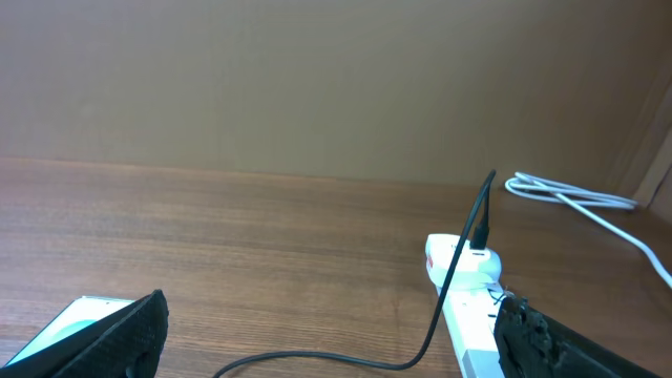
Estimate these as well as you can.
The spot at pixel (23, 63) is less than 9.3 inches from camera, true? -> no
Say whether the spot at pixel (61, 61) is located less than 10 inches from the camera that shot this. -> no
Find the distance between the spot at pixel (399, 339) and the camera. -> about 12.4 inches
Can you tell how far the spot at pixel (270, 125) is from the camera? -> about 23.9 inches
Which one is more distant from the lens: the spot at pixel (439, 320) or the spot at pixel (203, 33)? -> the spot at pixel (203, 33)
